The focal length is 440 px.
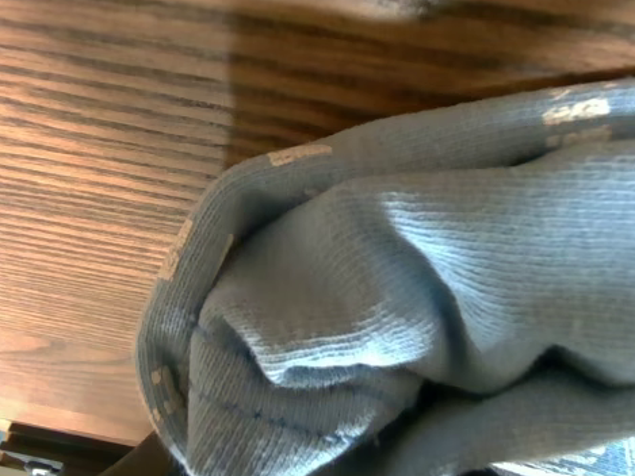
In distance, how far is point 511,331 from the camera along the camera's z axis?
0.201 ft

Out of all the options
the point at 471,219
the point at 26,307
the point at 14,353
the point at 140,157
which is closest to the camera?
the point at 471,219

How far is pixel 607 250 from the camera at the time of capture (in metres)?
0.054

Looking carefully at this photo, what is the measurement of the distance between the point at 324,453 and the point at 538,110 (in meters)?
0.056

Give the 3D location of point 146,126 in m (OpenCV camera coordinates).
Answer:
(-0.028, -0.018, 0.071)

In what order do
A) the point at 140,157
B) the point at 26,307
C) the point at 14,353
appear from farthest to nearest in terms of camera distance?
the point at 14,353 → the point at 26,307 → the point at 140,157

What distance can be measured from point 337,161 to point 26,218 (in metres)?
0.078

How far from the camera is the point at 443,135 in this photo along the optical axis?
0.059m

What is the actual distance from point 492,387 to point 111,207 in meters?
0.079

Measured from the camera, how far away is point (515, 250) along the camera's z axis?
0.056 m

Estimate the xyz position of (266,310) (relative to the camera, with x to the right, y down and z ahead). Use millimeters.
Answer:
(-7, 10, 63)

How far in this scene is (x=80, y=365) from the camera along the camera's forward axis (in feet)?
0.599

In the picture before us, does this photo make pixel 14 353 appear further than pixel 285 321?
Yes

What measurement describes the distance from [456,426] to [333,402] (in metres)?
0.020

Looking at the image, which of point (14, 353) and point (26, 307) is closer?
point (26, 307)

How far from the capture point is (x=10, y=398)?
26.2 centimetres

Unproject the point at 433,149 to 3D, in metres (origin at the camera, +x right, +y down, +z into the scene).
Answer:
(0.016, -0.012, 0.059)

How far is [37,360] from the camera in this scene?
0.618ft

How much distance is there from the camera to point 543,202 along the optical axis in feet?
0.175

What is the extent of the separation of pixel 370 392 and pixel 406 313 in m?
0.016

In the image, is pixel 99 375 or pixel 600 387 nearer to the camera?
pixel 600 387

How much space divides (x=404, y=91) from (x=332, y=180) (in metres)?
0.016

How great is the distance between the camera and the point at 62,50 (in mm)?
62
